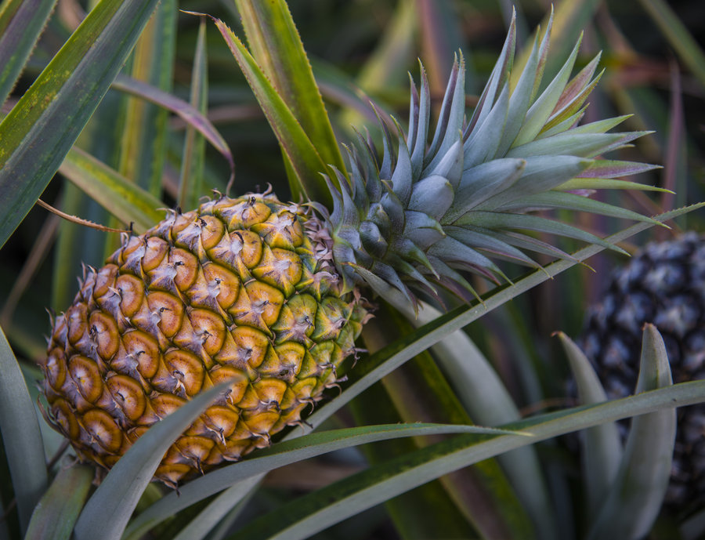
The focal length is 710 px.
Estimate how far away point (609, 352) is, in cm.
46.2
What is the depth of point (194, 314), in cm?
31.7
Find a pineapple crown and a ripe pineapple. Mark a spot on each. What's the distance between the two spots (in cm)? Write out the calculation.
Pineapple crown: at (476, 181), depth ≈ 31.9 cm
Ripe pineapple: at (319, 269), depth ≈ 33.5 cm
Difference across the image ≈ 8.2 cm
Depth difference = 33.5 - 31.9 = 1.6 cm
Straight-line distance = √(difference across the image² + depth difference²) = √(8.2² + 1.6²) = 8.4 cm
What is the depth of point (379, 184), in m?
0.340
